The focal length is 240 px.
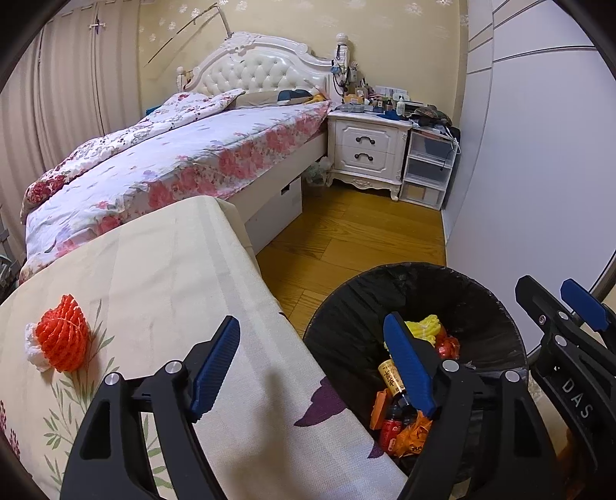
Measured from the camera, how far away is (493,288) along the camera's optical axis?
0.515 metres

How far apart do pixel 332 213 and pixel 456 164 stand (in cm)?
92.0

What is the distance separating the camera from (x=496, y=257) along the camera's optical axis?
1.772 ft

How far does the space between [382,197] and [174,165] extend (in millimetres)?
1365

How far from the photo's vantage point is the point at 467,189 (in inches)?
37.32

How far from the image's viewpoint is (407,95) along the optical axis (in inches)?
53.51

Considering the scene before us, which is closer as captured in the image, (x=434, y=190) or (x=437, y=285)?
(x=437, y=285)

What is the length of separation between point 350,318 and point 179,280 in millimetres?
187

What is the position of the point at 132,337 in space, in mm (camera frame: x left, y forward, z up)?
(143, 141, -63)

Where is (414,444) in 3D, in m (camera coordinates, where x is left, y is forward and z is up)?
(-0.111, 0.178, -0.202)

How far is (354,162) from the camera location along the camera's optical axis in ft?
4.828

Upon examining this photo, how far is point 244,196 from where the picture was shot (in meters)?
0.833

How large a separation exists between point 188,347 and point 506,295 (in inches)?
25.22

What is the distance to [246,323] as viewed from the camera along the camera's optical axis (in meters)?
0.157

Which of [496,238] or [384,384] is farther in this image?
[496,238]

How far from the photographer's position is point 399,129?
1214mm

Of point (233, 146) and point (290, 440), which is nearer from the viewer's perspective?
point (290, 440)

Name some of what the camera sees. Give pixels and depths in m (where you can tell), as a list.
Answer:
- bottle (391, 379): 0.250 m
- can (391, 429): 0.212 m
- counter (162, 277): 0.189 m
- orange bag (416, 433): 0.184 m
- yellow net (427, 326)
- bin (481, 308): 0.254 m
